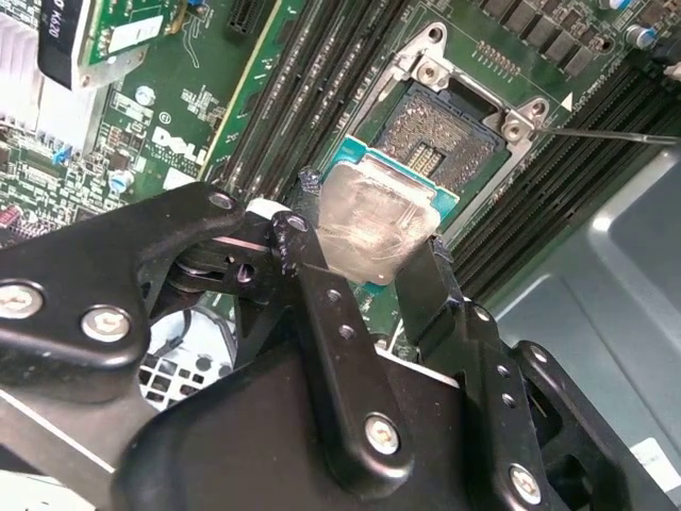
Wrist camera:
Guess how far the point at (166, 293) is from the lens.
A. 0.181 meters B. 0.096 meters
B. 0.096 meters
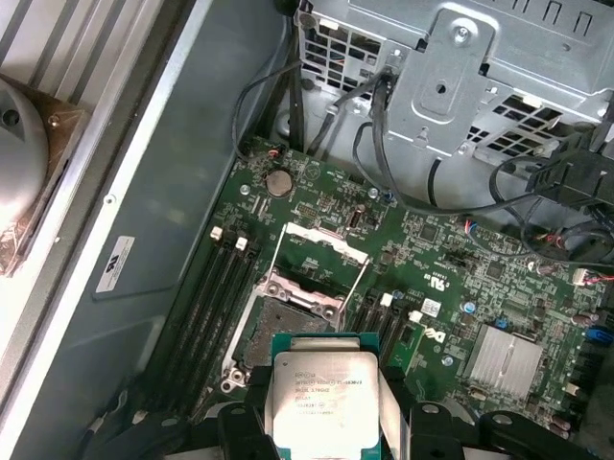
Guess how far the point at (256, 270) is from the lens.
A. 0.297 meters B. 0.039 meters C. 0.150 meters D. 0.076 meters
A. 0.297 meters
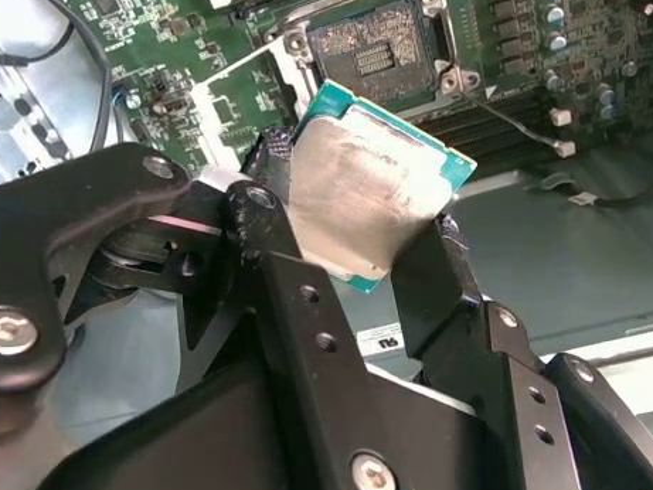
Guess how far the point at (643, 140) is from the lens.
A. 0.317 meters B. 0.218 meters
A. 0.317 meters
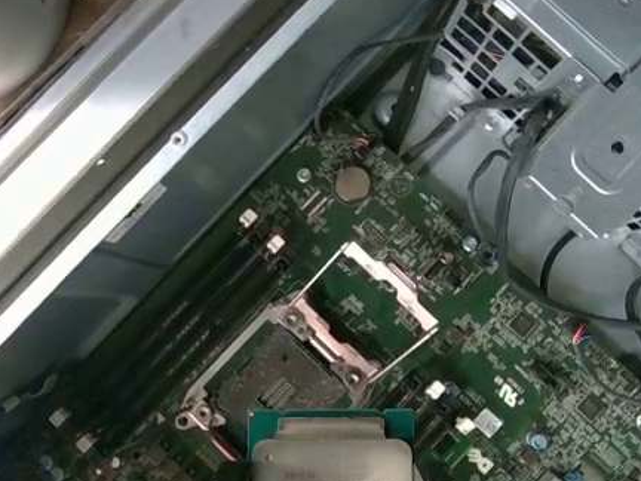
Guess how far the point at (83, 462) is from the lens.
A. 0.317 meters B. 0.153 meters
A. 0.317 meters
